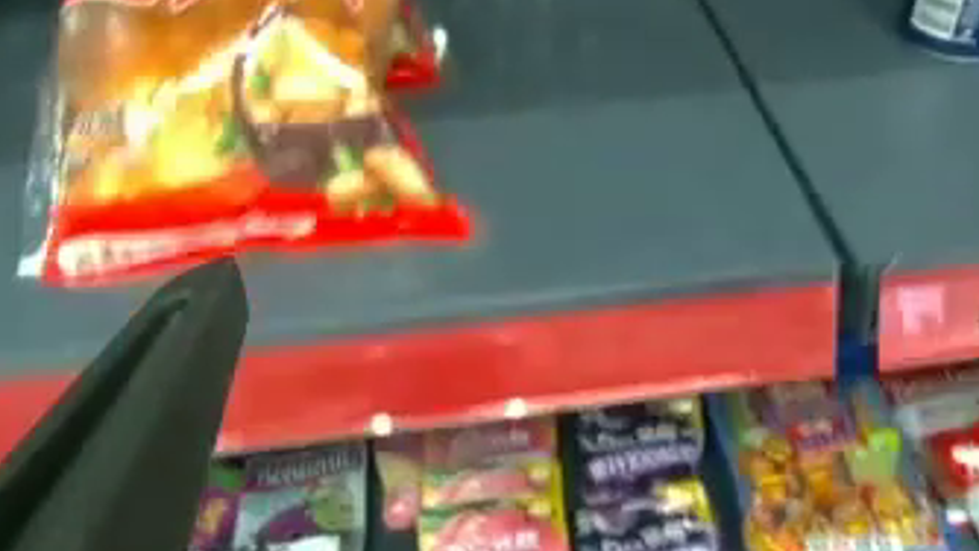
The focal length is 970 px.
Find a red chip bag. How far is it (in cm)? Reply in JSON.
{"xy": [227, 45], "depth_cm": 38.2}
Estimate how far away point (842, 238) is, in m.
0.41
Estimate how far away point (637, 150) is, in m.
0.46
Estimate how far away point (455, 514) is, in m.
0.73
